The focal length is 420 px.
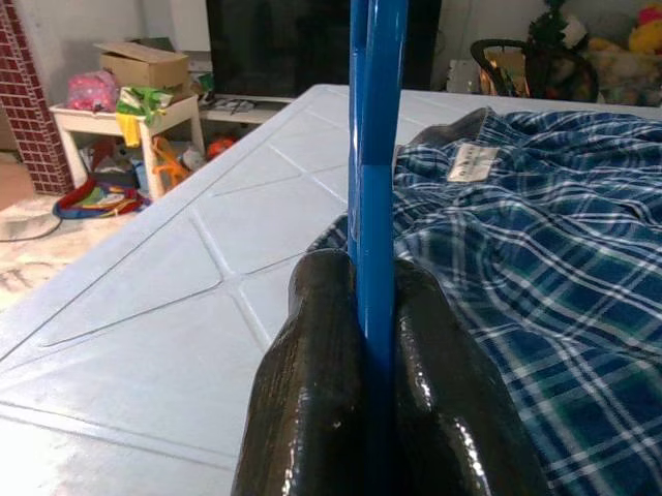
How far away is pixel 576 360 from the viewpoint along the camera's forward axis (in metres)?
0.139

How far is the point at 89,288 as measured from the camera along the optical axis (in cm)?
23.4

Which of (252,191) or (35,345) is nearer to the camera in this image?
(35,345)

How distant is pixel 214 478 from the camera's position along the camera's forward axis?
5.83 inches

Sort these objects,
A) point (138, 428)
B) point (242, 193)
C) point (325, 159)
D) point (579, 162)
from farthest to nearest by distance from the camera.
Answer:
1. point (325, 159)
2. point (242, 193)
3. point (579, 162)
4. point (138, 428)

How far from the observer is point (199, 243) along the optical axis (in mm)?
283

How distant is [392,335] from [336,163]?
37.5cm

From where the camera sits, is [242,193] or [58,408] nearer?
[58,408]

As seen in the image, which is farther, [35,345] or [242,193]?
[242,193]

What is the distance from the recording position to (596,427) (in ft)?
0.408

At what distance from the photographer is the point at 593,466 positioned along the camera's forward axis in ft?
0.388

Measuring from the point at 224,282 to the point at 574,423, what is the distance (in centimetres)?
18.5

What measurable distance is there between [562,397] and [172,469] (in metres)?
0.135

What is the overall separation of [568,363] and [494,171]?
17.7 centimetres

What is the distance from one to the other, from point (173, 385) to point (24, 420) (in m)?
0.054

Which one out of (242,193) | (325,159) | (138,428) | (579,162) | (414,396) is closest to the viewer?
(414,396)

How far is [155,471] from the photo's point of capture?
5.88 inches

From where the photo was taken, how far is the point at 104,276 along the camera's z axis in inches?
9.60

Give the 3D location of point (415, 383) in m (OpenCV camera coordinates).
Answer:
(0.011, 0.019, 0.058)

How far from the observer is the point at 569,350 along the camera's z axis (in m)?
0.143

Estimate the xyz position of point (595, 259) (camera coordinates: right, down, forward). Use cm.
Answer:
(10.8, 0.6, 17.7)

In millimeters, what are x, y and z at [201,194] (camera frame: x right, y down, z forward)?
(-112, -42, 347)

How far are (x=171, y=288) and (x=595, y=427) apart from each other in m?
0.207
